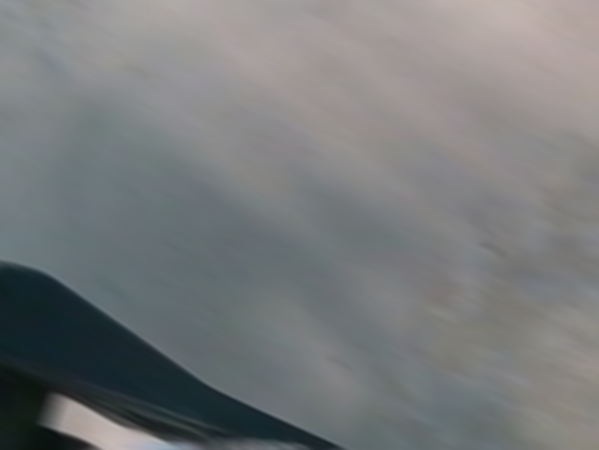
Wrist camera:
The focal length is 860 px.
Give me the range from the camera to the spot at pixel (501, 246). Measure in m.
0.308m
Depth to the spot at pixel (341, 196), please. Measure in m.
0.333m
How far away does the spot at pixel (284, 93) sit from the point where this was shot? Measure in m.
0.356m
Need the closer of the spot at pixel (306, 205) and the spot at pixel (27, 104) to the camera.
The spot at pixel (306, 205)
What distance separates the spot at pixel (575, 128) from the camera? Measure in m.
0.314m
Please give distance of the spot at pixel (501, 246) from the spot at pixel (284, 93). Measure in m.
0.110m
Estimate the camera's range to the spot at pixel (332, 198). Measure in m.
0.333m
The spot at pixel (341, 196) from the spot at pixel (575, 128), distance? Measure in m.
0.088m
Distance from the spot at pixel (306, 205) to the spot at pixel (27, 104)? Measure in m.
0.151m
